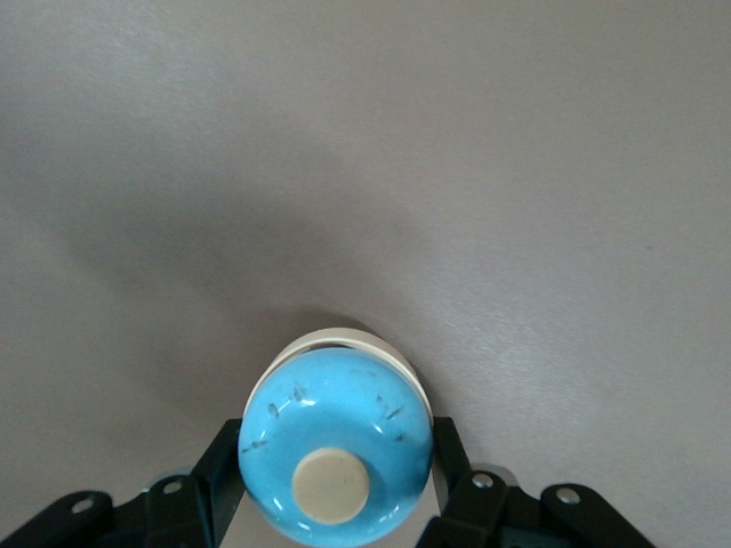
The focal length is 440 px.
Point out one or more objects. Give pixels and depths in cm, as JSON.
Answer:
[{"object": "blue bell", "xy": [336, 450], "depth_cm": 11.3}]

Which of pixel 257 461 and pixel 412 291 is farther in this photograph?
pixel 412 291

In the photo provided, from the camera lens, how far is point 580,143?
167 mm

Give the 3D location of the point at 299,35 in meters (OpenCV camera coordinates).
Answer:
(-0.025, -0.089, 0.163)

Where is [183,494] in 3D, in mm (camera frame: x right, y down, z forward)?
(-46, 54, 109)

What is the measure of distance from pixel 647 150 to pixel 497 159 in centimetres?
5.8

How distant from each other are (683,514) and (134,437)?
213mm

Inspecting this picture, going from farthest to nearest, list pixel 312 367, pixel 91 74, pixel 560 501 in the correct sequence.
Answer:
pixel 91 74 > pixel 312 367 > pixel 560 501

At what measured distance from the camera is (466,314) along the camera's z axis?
167 millimetres

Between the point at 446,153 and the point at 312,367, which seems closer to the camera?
the point at 312,367

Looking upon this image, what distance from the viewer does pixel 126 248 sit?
163 mm

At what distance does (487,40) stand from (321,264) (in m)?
0.10

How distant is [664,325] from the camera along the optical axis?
0.17m

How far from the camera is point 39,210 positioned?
16.2 cm

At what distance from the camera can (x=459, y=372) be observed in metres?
0.17

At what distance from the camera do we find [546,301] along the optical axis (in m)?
0.17

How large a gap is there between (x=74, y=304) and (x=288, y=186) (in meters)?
0.09

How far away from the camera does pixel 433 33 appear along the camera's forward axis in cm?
16.5
